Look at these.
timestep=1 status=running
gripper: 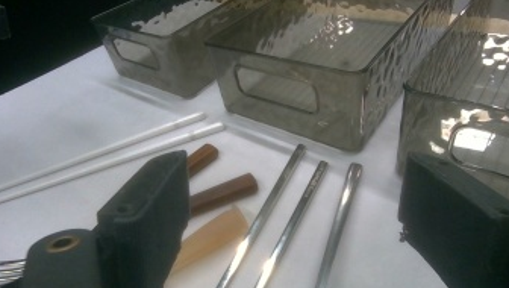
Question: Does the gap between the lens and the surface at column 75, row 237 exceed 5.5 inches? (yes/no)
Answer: No

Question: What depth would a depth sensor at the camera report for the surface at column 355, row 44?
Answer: 16.0 inches

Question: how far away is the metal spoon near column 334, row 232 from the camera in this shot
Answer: 8.4 inches

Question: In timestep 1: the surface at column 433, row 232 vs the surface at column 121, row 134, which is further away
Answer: The surface at column 121, row 134

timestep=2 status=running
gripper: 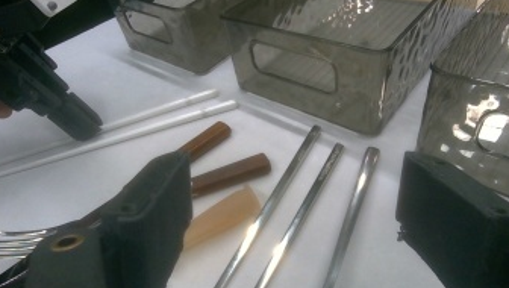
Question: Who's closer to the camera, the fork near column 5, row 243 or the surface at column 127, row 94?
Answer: The fork near column 5, row 243

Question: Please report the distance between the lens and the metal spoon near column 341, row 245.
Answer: 7.6 inches

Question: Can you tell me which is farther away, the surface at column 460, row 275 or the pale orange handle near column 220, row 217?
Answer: The pale orange handle near column 220, row 217

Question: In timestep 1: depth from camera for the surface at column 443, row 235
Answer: 2.8 inches

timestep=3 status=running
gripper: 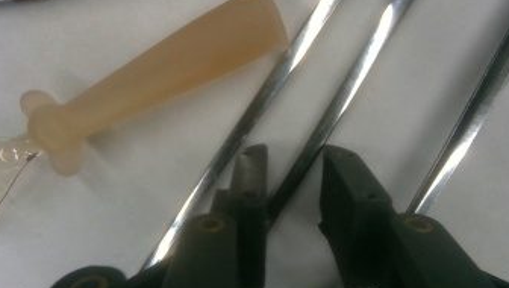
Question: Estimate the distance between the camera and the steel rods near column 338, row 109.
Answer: 4.2 inches

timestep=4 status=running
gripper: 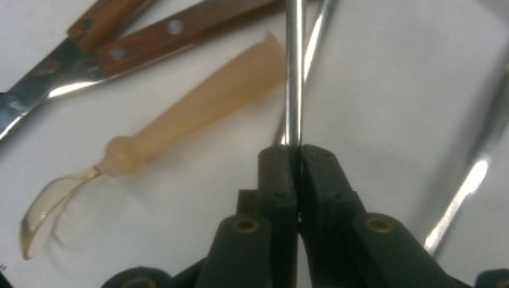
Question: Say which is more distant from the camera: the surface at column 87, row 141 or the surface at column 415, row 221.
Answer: The surface at column 87, row 141

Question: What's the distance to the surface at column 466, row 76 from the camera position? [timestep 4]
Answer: 5.0 inches

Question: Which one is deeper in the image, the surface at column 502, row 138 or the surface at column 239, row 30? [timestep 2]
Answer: The surface at column 239, row 30

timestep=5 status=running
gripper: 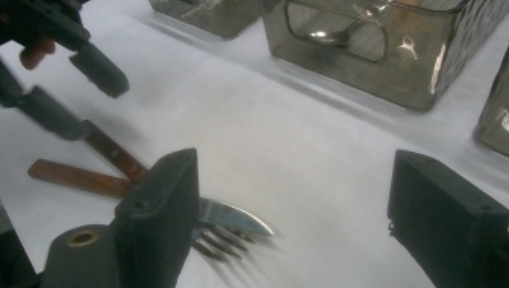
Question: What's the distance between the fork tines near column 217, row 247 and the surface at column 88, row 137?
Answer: 6.1 inches

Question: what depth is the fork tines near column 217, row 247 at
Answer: 7.6 inches

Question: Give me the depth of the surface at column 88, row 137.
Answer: 10.8 inches

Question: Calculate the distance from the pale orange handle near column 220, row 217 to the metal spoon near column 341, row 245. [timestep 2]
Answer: 3.1 inches

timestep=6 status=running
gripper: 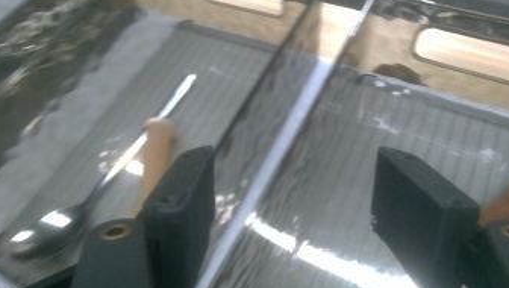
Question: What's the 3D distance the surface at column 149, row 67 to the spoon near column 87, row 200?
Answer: 5.3 inches

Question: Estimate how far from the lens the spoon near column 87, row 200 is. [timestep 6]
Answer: 9.6 inches

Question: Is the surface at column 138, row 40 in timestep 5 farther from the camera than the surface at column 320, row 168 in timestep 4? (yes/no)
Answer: Yes

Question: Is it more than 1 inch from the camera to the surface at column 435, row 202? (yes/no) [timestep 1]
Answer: Yes

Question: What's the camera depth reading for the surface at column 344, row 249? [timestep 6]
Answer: 8.1 inches

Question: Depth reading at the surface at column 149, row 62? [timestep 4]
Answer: 5.7 inches

